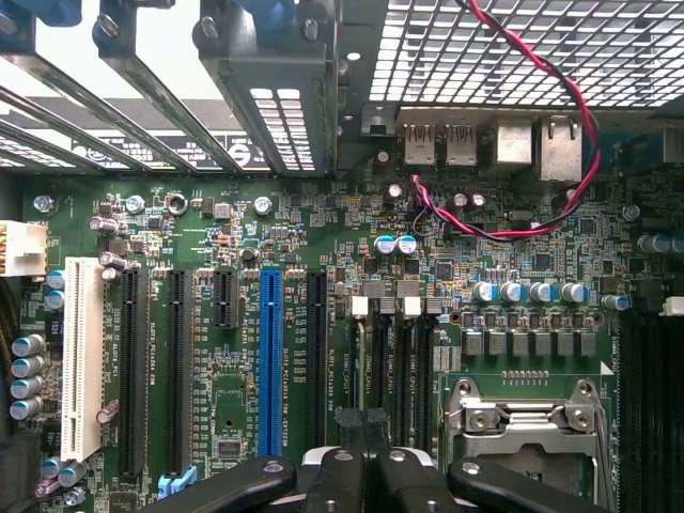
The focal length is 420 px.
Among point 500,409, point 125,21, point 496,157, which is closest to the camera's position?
point 125,21

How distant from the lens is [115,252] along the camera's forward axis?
19.0 centimetres

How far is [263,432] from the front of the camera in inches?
7.24

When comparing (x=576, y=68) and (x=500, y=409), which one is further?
(x=500, y=409)

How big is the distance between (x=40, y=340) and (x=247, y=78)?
0.169 m

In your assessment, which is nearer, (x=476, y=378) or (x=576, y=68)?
(x=576, y=68)

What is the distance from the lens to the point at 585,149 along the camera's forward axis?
0.190m

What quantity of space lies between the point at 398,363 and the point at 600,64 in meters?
0.136

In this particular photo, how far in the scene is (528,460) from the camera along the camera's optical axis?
0.190 metres

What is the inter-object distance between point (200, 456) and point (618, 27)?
21.8 centimetres

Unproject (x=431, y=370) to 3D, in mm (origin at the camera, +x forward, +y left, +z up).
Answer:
(191, -41, -49)

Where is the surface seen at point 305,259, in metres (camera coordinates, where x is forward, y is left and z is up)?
(0.194, 0.017, 0.001)

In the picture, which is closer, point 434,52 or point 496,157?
point 434,52

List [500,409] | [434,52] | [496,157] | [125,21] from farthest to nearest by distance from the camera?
[500,409] → [496,157] → [434,52] → [125,21]

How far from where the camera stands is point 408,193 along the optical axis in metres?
0.194

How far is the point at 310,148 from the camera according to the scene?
0.148 m

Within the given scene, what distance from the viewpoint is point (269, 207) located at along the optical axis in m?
0.192

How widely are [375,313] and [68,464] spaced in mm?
152

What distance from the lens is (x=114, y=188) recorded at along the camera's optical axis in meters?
0.193

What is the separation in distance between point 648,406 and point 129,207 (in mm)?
256

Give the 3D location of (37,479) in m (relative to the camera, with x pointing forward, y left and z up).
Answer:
(0.182, 0.133, -0.095)

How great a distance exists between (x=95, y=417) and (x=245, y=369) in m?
0.068

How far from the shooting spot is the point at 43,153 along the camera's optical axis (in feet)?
0.525
